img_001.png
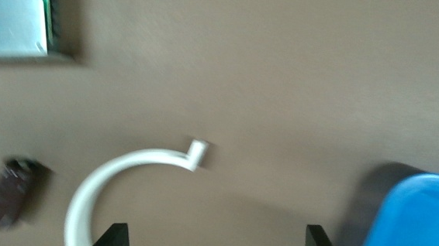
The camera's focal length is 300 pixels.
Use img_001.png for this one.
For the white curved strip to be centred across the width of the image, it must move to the right.
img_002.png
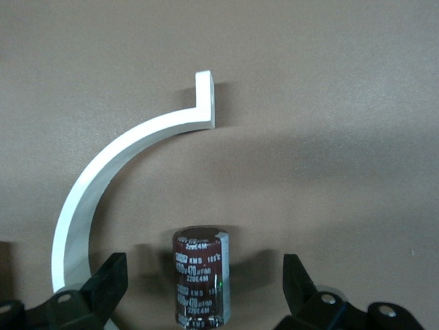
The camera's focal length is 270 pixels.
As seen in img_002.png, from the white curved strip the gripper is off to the right.
